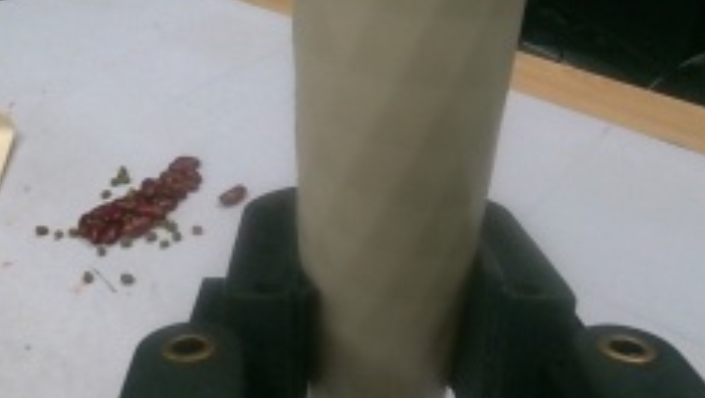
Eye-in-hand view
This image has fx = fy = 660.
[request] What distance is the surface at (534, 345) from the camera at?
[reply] Roughly 7.7 cm.
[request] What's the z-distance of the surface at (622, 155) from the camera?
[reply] Roughly 39.3 cm.
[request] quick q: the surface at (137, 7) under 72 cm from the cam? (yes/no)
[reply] Yes.
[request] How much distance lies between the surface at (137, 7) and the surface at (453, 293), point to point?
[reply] Roughly 55.3 cm.
